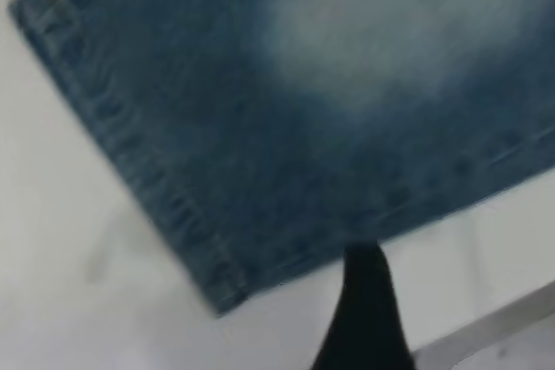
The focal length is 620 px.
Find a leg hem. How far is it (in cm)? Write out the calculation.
Location: (140, 169)
Edge pixels: (111, 162), (146, 138)
Size in pixels = sqrt((146 - 111)^2 + (162 - 138)^2) = 42 px
Actual size ≈ 2.0 cm
Distance = focal length * actual size / size in pixels = 620 * 2.0 / 42 = 29.5 cm
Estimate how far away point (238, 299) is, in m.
0.304
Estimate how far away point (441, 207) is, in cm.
30.7
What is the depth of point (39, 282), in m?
0.301
